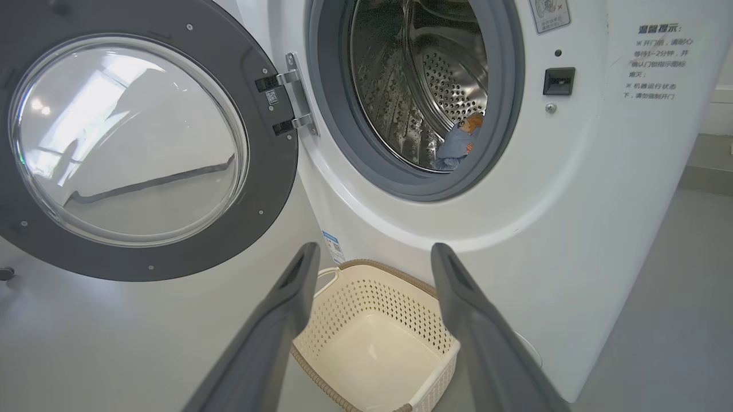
By my estimate, the point at (153, 157) is 43.0 cm from the camera.
From the viewpoint, the point at (231, 298) is farther than the point at (165, 265) by approximately 21.1 cm.
In camera coordinates, the point at (191, 315) has a depth of 68.2 cm.
Ranking the point at (315, 131) and the point at (191, 139) by depth, the farther comes out as the point at (315, 131).
A string stretched from the point at (165, 265) to the point at (191, 315) would measure 26.3 cm.
Looking through the camera, the point at (352, 182) is about 53.2 cm away.
Straight-line distance, the point at (352, 182) to the point at (191, 139): 27.7 cm.
